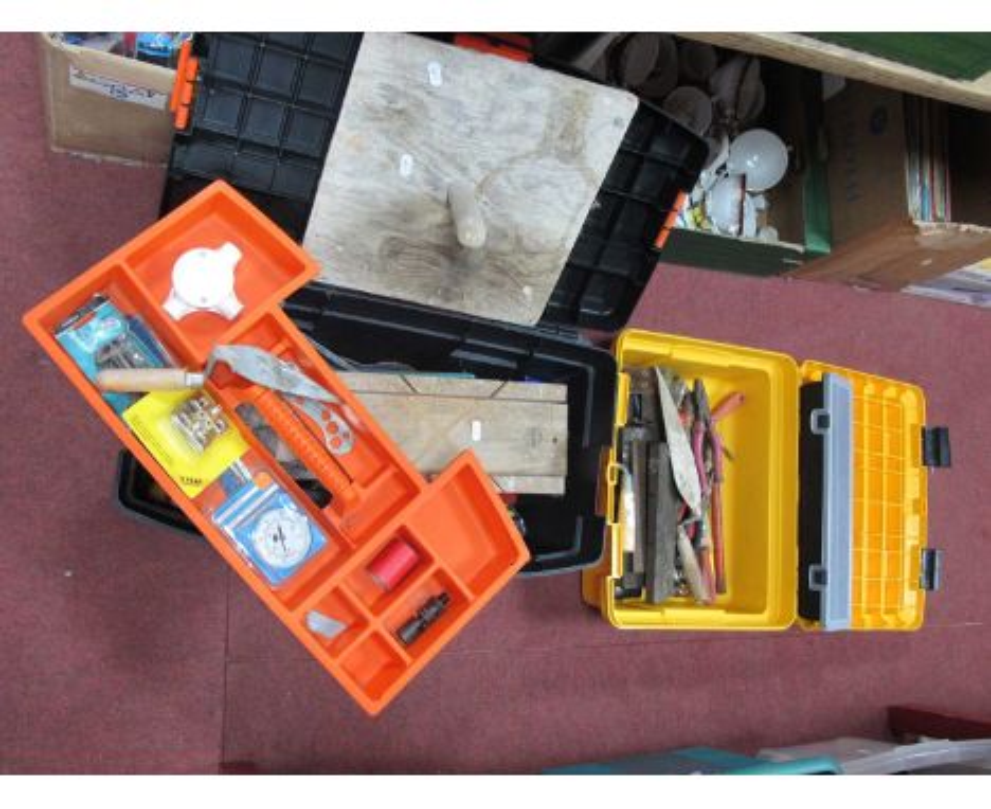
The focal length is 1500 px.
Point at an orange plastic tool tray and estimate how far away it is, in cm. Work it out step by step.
Location: (375, 462)
Edge pixels: (138, 238), (447, 640)
Apparent span = √((447 - 138)² + (640 - 238)²) = 507 px
Actual span ≈ 47.3 cm
Depth = focal length · actual span / apparent span = 1500 · 47.3 / 507 = 139.9 cm
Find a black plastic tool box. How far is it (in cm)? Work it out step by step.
Location: (437, 331)
Edge pixels: (195, 98), (615, 382)
Apparent span = √((615 - 195)² + (382 - 98)²) = 507 px
Actual span ≈ 53.6 cm
Depth = focal length · actual span / apparent span = 1500 · 53.6 / 507 = 158.6 cm
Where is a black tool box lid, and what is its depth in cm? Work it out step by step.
Location: (299, 119)
Edge pixels: (193, 102), (663, 229)
Apparent span = √((663 - 193)² + (229 - 102)²) = 487 px
Actual span ≈ 47.5 cm
Depth = focal length · actual span / apparent span = 1500 · 47.5 / 487 = 146.3 cm
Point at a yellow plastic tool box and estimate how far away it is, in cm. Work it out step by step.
Location: (778, 488)
Edge pixels: (613, 450), (934, 551)
Apparent span = √((934 - 613)² + (551 - 450)²) = 337 px
Actual span ≈ 41.7 cm
Depth = focal length · actual span / apparent span = 1500 · 41.7 / 337 = 185.6 cm
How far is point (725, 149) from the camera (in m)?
1.86
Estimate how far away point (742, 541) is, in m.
1.87
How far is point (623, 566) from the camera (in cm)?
176.7
